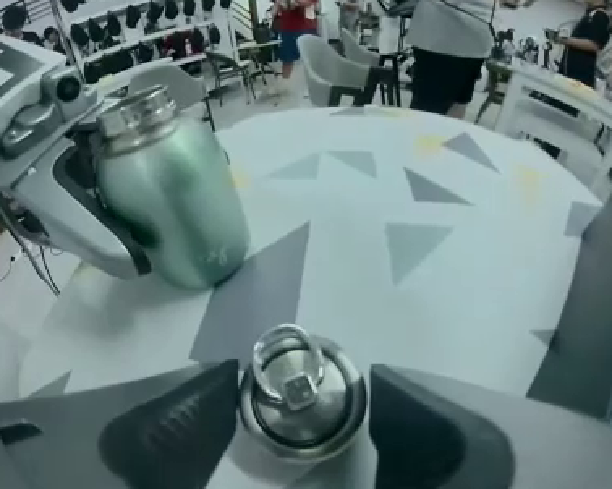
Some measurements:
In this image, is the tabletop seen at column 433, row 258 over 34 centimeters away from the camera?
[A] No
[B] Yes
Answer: A
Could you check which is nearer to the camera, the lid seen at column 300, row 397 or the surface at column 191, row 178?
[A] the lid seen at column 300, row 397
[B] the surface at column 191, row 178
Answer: A
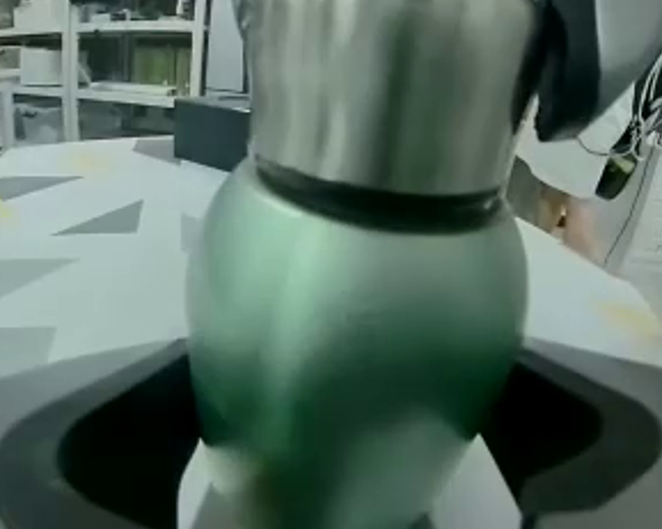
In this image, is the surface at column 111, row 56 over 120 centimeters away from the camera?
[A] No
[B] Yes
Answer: B
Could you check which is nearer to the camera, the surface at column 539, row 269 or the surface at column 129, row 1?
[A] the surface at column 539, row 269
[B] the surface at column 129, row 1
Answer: A
